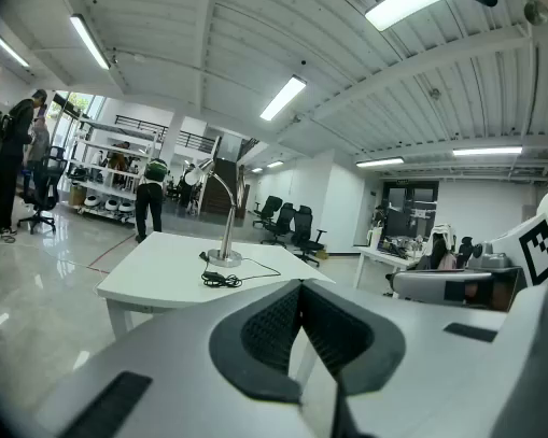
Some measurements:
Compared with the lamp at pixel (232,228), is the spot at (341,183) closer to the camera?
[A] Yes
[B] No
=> B
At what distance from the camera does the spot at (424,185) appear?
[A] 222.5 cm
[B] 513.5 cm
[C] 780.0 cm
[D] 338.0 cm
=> D
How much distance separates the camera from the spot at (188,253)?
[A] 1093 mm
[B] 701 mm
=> B
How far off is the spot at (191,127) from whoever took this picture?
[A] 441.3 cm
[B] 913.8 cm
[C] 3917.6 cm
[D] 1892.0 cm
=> A
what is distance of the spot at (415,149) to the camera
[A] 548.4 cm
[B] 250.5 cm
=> B
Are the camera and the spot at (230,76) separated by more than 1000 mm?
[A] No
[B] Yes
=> B
